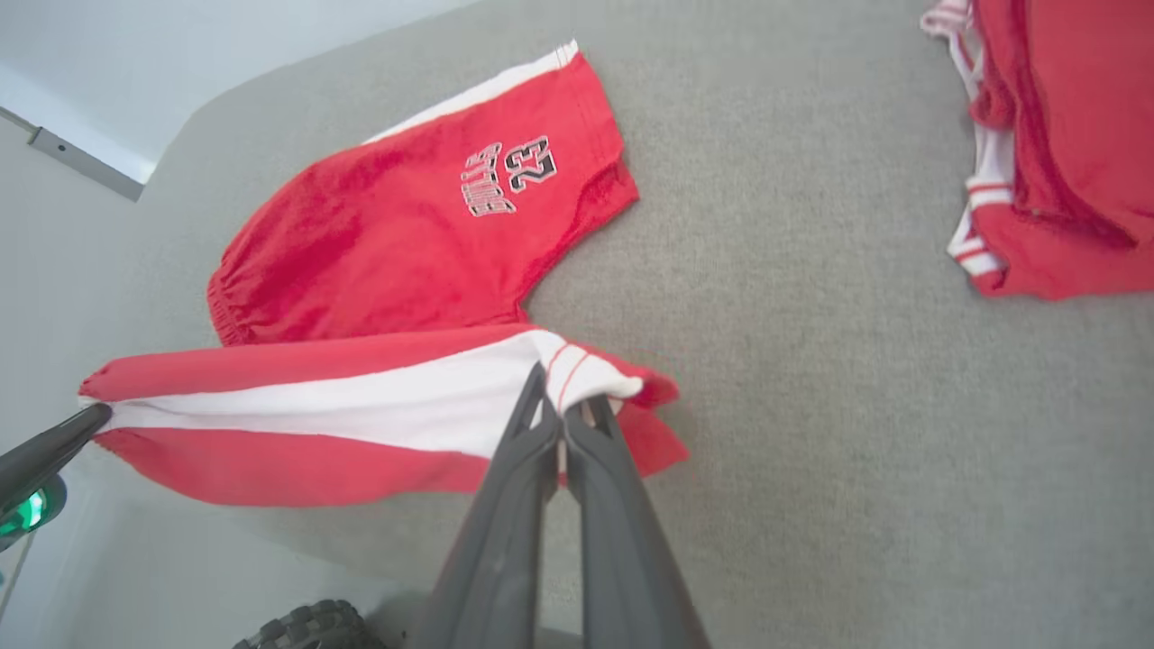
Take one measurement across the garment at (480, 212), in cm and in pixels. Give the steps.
True size ≈ 29.6 cm
Endpoints: (221, 339), (622, 144)
Size in pixels = √((622 - 221)² + (339 - 144)²) = 446 px
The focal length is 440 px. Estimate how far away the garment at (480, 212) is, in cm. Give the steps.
Depth = focal length · true size / size in pixels = 440 · 29.6 / 446 = 29.2 cm
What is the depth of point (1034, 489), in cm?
16.5
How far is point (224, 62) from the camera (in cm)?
67.9
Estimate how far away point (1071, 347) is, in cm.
17.1
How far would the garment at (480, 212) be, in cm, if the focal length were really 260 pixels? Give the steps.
Depth = focal length · true size / size in pixels = 260 · 29.6 / 446 = 17.3 cm
